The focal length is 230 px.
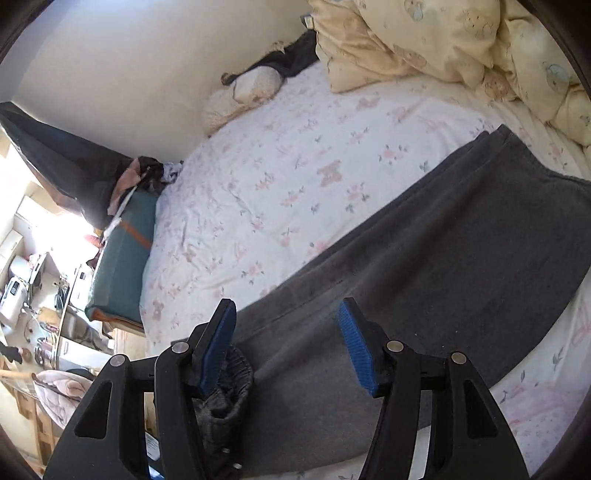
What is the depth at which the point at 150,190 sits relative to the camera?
1209mm

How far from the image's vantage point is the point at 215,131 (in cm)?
115.0

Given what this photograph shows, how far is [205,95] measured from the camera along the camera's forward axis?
1229mm

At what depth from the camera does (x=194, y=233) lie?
0.646m

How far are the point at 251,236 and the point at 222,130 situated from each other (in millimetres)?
912

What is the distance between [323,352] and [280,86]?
1080 millimetres

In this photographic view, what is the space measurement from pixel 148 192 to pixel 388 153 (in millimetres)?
1330

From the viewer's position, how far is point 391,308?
20.8cm

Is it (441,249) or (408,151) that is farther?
(408,151)

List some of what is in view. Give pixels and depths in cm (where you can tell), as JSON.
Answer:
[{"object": "grey pants", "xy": [443, 266], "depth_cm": 19.2}, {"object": "teal cushion", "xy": [122, 254], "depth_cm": 69.9}, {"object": "floral bedsheet", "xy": [295, 177], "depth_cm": 45.4}, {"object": "cream quilt", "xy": [443, 40]}, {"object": "pale pillow", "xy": [243, 94], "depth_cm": 91.1}]

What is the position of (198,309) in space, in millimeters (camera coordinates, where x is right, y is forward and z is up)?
(-195, 467, -144)

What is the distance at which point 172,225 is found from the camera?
2.708 feet

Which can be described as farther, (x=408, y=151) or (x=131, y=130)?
(x=131, y=130)

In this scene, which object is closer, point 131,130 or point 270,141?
point 270,141

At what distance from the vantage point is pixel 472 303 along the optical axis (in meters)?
0.157

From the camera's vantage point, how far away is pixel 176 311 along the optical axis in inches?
20.63

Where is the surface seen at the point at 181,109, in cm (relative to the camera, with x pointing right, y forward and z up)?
(-71.7, 122.8, 93.1)

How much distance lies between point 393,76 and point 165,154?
4.997 ft
